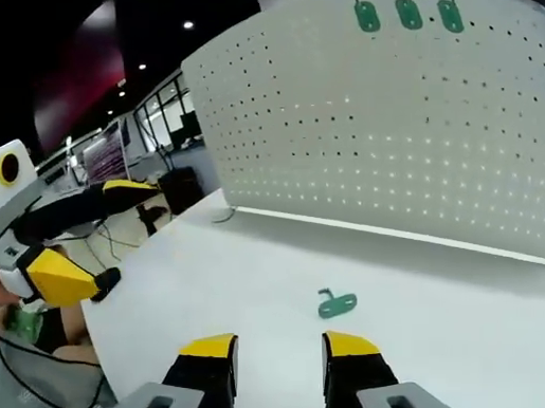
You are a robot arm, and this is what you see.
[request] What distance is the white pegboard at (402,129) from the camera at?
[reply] 232 millimetres.
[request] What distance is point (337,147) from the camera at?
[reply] 302 millimetres.
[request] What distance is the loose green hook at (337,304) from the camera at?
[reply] 214 millimetres.
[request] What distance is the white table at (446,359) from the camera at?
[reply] 123 millimetres.
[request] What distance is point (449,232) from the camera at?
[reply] 245 millimetres.
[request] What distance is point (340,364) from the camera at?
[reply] 66 millimetres.
